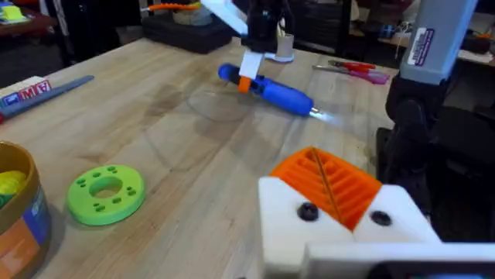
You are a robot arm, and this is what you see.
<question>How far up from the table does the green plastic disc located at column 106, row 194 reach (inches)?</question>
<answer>roughly 0.8 inches</answer>
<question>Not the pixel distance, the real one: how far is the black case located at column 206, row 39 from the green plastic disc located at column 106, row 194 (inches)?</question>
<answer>roughly 22.0 inches</answer>
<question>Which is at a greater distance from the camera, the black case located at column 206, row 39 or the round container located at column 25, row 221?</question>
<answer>the black case</answer>
